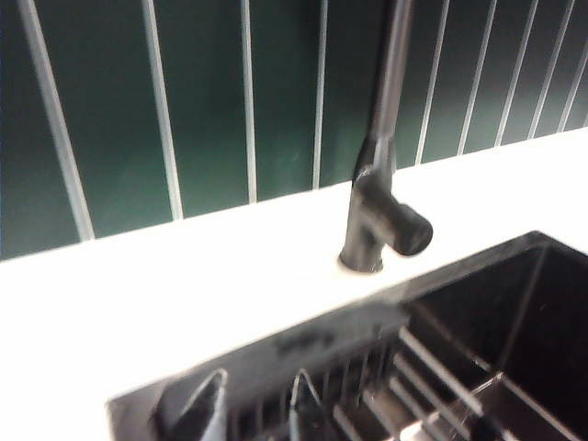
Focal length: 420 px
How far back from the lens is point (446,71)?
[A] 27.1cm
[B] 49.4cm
B
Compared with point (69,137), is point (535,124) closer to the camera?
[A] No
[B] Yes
A
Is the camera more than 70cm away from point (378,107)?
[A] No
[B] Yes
A
